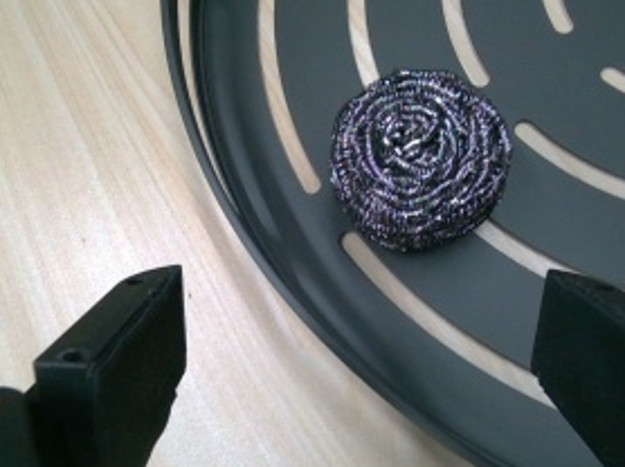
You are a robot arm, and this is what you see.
The physical width of the silver-grey steel scourer comes out to 57 mm.
